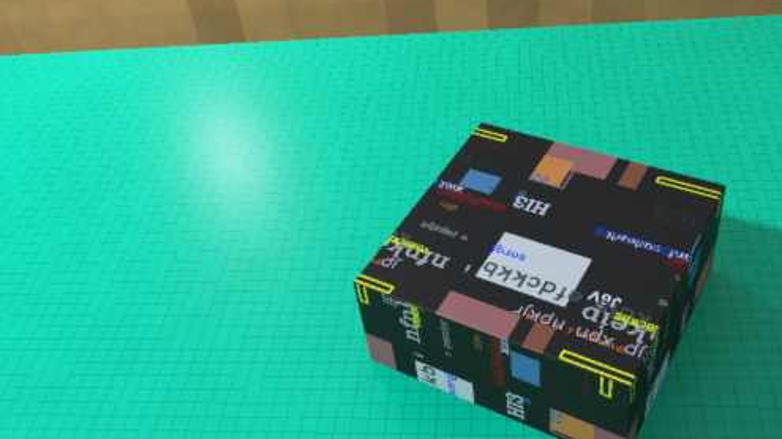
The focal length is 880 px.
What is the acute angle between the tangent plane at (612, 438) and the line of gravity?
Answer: 0°
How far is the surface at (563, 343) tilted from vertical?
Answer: 90°
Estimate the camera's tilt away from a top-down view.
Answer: 47°
